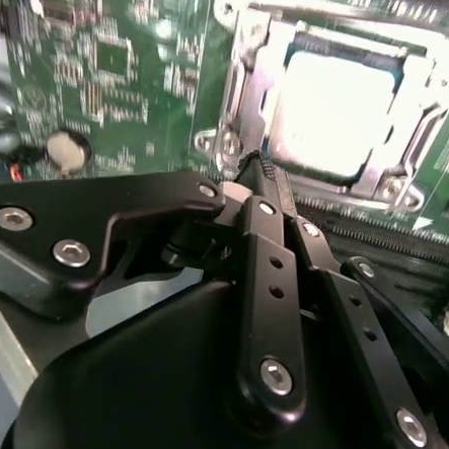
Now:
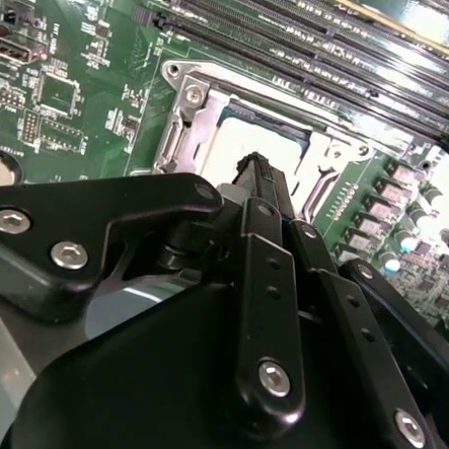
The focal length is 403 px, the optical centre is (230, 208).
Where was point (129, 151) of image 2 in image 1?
[191, 112]
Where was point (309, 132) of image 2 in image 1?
[402, 59]
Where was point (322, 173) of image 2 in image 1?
[424, 111]
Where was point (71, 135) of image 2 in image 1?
[131, 102]
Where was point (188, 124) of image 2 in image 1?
[250, 69]
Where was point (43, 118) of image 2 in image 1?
[102, 87]
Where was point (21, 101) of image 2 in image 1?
[80, 72]
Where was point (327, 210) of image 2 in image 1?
[435, 159]
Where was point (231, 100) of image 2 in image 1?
[297, 34]
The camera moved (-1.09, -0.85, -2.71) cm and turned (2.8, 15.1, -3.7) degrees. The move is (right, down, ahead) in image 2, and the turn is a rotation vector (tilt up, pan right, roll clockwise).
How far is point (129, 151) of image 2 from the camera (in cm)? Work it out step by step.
Match in image 1: (191, 112)
Lens distortion: small
Corrected for the turn = (191, 112) rotated by (-2.8, -15.1, 3.7) degrees = (86, 122)
Parallax in x = 86 − 129 = -43 px
Pixels from centre = 86 − 230 = -144 px
Depth = (focal length × move right − pixels from centre × move ahead) ÷ parallax = (403 × (-1.09) − (-144) × (-2.71)) ÷ (-43) = (-439.27 − 390.24) ÷ (-43) = -829.51 ÷ (-43) = 19.3 cm
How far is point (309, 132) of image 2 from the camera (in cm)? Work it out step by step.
Match in image 1: (402, 59)
Lens distortion: small
Corrected for the turn = (402, 59) rotated by (-2.8, -15.1, 3.7) degrees = (293, 98)
Parallax in y = 98 − 132 = -34 px
Pixels from centre = 98 − 208 = -110 px
Depth = (focal length × move down − pixels from centre × move ahead) ÷ parallax = (403 × (-0.85) − (-110) × (-2.71)) ÷ (-34) = (-342.55 − 298.1) ÷ (-34) = -640.65 ÷ (-34) = 18.8 cm
